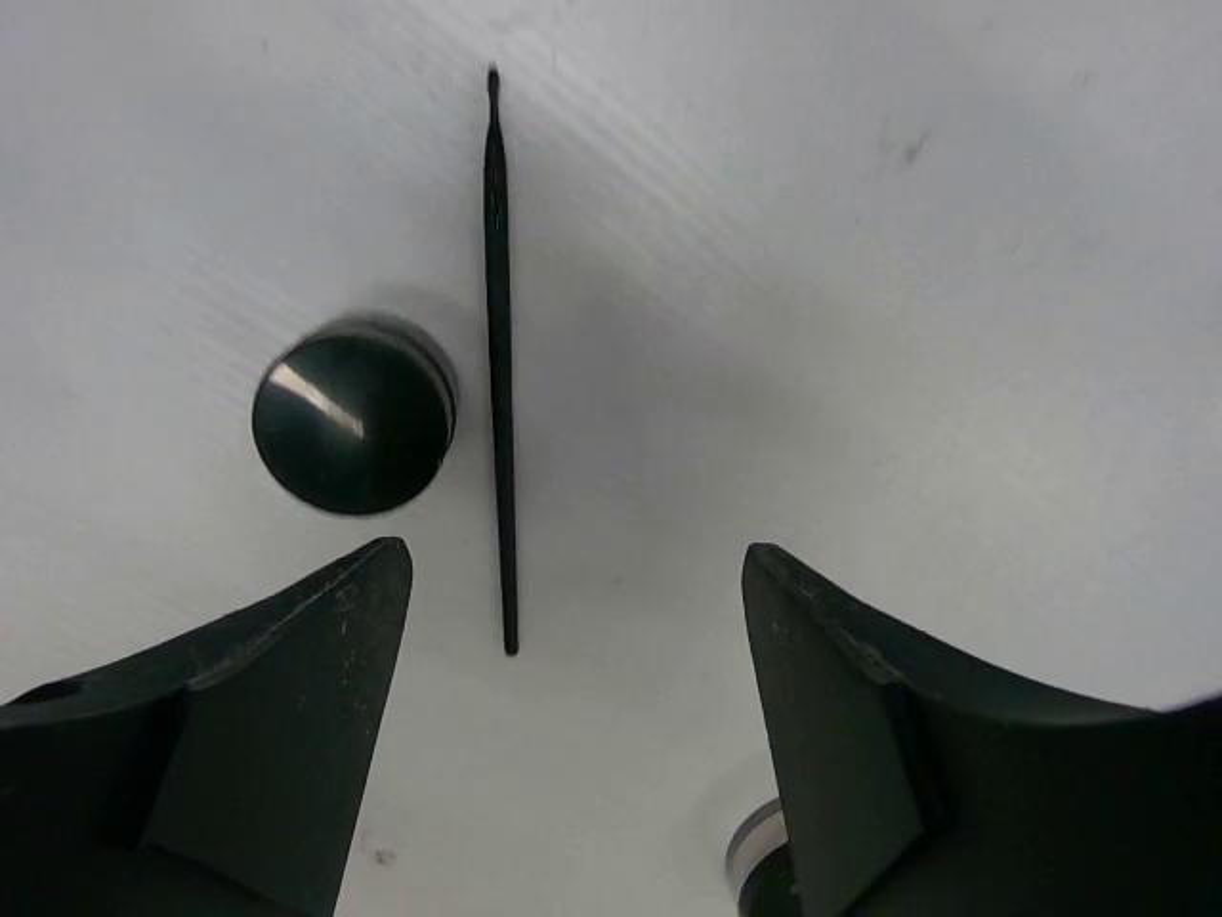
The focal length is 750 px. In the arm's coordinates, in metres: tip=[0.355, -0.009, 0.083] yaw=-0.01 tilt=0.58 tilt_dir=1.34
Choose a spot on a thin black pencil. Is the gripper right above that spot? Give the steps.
Thin black pencil: at (493, 151)
Spot straight below the gripper: (551, 459)
Gap right in the picture ≈ -0.013 m
Gap up in the picture ≈ 0.080 m
Picture right, in the arm's axes = (cos(yaw), sin(yaw)) = (cos(-0.01), sin(-0.01)) = (1.000, -0.010)
Picture up, in the arm's axes = (-sin(yaw), cos(yaw)) = (0.010, 1.000)
Move = gap right × picture right + gap up × picture up = -0.013 × (1.000, -0.010) + 0.080 × (0.010, 1.000) = (-0.012, 0.080) m
Target = tip + move = (0.355, -0.009) + (-0.012, 0.080) = (0.343, 0.071) m
Length of the move = √((-0.012)² + 0.080²) = 0.081 m
Lined up (within 0.02 m)? 0.081 ≥ 0.02, so no
